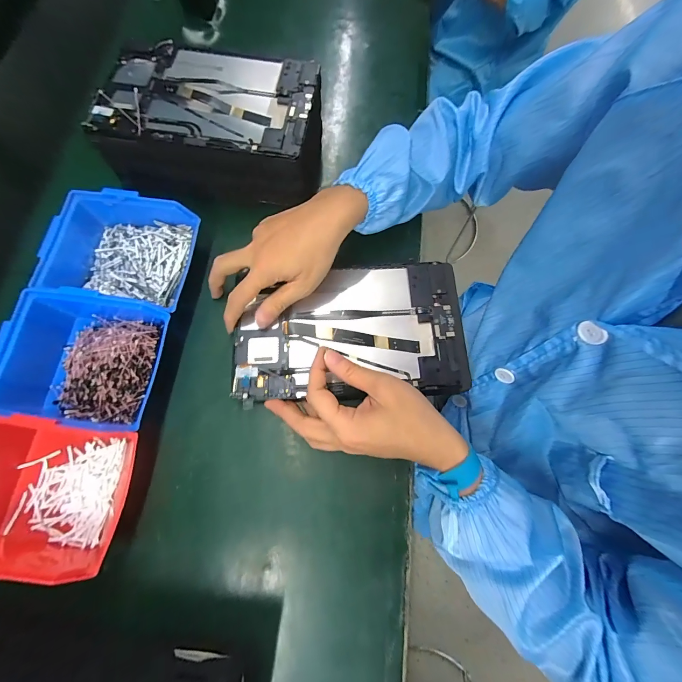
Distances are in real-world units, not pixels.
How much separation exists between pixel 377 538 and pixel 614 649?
185mm

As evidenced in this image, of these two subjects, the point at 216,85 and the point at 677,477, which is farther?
the point at 216,85

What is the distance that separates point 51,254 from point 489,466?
478 millimetres

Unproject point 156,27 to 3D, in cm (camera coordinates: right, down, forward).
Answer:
(-39.2, -66.6, 67.4)

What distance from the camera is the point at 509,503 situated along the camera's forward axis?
0.849ft

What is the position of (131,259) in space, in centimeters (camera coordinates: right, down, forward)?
(-24.4, -9.5, 37.1)

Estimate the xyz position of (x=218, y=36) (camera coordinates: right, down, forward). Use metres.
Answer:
(-0.198, -0.493, 0.513)

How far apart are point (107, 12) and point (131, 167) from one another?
582 mm

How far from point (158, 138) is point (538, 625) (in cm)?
57.4

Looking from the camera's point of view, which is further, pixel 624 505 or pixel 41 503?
pixel 41 503

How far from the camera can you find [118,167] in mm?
385

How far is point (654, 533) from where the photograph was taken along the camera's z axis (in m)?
0.203

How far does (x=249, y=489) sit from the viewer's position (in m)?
0.331

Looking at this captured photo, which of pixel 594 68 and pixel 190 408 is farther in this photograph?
pixel 190 408

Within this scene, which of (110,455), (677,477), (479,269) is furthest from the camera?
(479,269)

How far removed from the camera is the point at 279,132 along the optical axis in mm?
351

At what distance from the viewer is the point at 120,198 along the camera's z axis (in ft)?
1.146

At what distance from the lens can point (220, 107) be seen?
356mm

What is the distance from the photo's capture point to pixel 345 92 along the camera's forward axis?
0.480 meters

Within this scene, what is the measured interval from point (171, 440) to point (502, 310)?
15.29 inches

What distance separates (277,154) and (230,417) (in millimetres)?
293

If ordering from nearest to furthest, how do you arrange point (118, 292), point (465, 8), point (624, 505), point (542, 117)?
point (624, 505) < point (542, 117) < point (118, 292) < point (465, 8)

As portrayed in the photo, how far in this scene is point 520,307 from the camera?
0.336 metres
